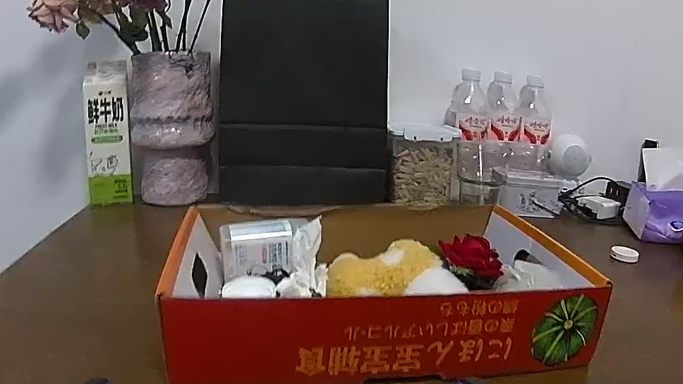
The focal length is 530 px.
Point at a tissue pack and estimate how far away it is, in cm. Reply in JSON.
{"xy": [660, 204], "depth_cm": 66.3}
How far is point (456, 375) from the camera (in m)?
0.357
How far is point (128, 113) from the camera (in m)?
0.799
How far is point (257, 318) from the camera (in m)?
0.329
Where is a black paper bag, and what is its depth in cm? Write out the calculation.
Location: (304, 98)
Opposite edges: (220, 71), (386, 72)
Span in the image = sqrt((386 - 220)**2 + (72 - 71)**2) = 166 px
True span ~ 25.0 cm
Depth = focal length * true span / span in the image = 530 * 25.0 / 166 = 79.8 cm
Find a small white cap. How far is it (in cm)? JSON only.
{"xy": [625, 255], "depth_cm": 59.3}
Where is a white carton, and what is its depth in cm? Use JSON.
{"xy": [256, 246], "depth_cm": 47.4}
